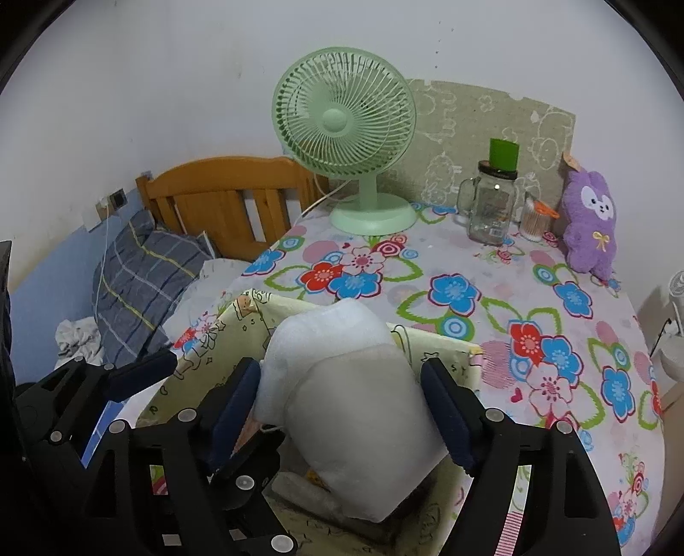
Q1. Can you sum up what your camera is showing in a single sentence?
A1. My gripper is holding a soft white bundle over an open box, with a flower-patterned table behind it.

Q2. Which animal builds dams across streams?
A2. The beaver.

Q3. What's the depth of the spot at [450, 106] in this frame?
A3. From the lens, the spot at [450, 106] is about 15.4 inches away.

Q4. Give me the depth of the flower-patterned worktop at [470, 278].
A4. Relative to the camera, the flower-patterned worktop at [470, 278] sits at a depth of 13.8 inches.

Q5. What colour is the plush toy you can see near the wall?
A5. The plush toy is purple.

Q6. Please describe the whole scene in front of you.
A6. I'm looking at a room with a table covered in a bright floral pattern, where a fan, a glass jar mug and a plush toy stand near the wall. To the left is a wooden headboard with a checked pillow. Up close, my black gripper has a white padded bundle between its fingers, above an open box.

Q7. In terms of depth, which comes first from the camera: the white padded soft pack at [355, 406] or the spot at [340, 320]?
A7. Between the white padded soft pack at [355, 406] and the spot at [340, 320], the one more in the foreground is the white padded soft pack at [355, 406].

